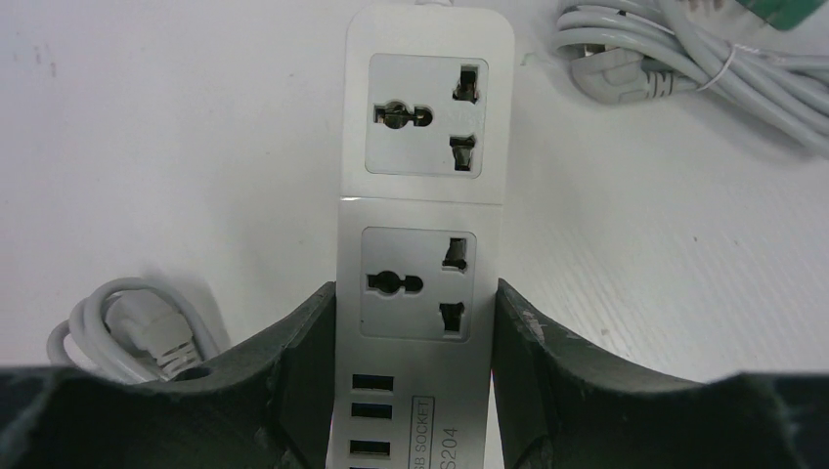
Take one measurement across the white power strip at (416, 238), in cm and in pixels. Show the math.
True span ~ 4.7 cm
Opposite edges: (338, 235), (498, 242)
Apparent span = sqrt((498 - 338)**2 + (242 - 235)**2) = 160 px
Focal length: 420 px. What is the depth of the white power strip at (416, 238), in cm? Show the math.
Distance from the camera = focal length * true span / apparent span = 420 * 4.7 / 160 = 12.3 cm
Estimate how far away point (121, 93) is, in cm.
26.1
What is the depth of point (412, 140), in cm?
11.9
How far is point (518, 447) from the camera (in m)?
0.104
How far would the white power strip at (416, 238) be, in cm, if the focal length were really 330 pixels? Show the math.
Distance from the camera = focal length * true span / apparent span = 330 * 4.7 / 160 = 9.7 cm
